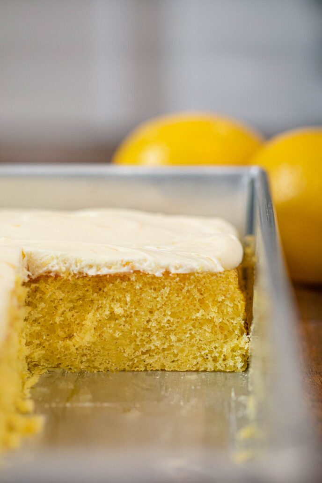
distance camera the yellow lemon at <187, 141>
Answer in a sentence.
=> It's roughly 366 millimeters from the lens.
